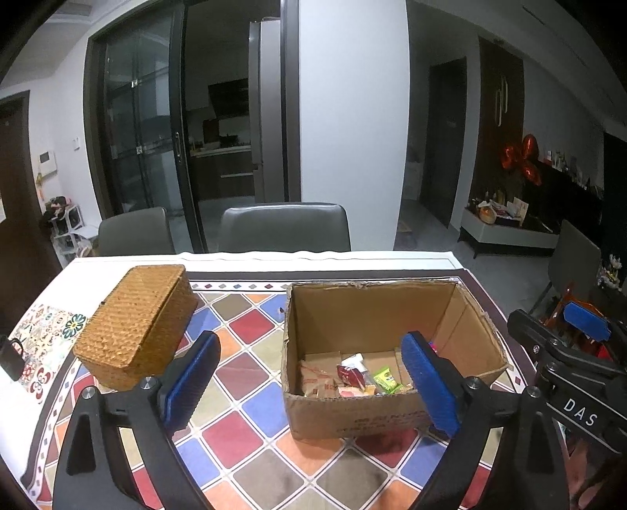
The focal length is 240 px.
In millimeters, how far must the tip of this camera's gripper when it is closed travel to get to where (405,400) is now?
128

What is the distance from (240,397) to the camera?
309 millimetres

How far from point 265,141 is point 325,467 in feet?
5.04

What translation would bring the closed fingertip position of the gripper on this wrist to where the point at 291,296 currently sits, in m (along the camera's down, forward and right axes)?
(-0.001, 0.142, -0.022)

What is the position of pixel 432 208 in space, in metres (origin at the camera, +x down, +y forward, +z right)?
(-0.815, 2.988, 1.687)

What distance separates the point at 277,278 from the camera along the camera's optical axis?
0.56 metres

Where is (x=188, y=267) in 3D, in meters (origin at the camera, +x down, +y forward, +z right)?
(0.003, 0.599, -0.333)

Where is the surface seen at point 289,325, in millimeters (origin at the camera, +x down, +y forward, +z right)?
(65, 258, -23)

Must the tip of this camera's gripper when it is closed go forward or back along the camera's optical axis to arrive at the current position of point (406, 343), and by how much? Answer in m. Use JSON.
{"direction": "back", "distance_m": 0.021}

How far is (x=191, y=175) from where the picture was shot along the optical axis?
4.547ft

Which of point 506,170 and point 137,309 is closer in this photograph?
point 137,309

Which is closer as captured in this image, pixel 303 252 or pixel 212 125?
pixel 303 252

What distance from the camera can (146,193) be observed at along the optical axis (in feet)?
4.49

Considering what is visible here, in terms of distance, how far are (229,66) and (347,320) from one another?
3.63m

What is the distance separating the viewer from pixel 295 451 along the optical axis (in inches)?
9.60

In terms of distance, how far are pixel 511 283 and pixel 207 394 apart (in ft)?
7.95

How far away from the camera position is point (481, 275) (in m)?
1.77

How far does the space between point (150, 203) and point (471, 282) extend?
73.86 inches

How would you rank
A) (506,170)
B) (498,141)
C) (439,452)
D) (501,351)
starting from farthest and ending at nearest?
(506,170)
(498,141)
(439,452)
(501,351)

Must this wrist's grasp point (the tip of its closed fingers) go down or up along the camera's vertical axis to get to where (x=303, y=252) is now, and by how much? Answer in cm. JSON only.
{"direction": "up", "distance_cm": 7.2}

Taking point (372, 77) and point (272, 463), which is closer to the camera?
point (272, 463)

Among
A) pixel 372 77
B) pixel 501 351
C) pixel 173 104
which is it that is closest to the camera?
pixel 501 351

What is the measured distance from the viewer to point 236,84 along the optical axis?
250.4 cm

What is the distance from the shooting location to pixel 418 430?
0.25 metres

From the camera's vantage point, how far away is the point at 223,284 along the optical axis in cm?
54.2

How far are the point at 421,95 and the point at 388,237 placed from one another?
8.788 ft

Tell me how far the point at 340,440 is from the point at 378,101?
1.38 metres
